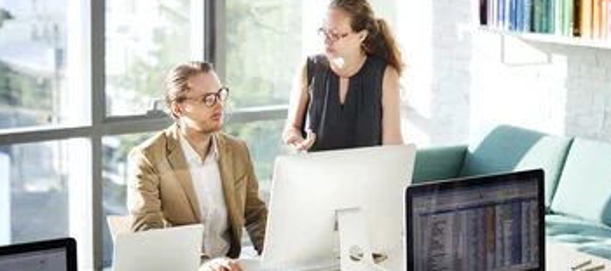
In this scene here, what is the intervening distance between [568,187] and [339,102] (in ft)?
4.78

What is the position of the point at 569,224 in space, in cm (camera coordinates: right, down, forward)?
(127, 43, 626)

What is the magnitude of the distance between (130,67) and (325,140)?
4.94 feet

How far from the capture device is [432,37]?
25.1 ft

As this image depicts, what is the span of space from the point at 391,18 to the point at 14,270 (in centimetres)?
507

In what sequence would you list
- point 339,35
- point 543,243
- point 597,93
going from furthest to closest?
point 597,93 → point 339,35 → point 543,243

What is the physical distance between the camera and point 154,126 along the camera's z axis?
6861 millimetres

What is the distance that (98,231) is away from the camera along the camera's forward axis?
676cm

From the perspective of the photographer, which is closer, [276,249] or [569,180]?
[276,249]

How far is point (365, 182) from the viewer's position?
410 cm

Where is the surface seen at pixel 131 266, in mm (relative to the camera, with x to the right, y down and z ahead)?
(-517, 389, 3863)

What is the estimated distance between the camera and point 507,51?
7.26 metres

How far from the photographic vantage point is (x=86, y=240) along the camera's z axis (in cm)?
677

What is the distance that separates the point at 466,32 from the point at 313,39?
2.88 feet

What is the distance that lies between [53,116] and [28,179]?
0.34 metres

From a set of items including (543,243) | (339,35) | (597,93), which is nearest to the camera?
(543,243)

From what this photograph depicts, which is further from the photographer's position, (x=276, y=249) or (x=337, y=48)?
(x=337, y=48)

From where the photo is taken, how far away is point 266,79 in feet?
24.0

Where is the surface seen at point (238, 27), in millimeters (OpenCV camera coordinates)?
(-367, -591, 7137)

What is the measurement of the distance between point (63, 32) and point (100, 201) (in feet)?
2.95

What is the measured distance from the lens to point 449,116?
7632 millimetres

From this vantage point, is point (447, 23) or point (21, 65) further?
point (447, 23)

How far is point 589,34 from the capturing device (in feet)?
21.3
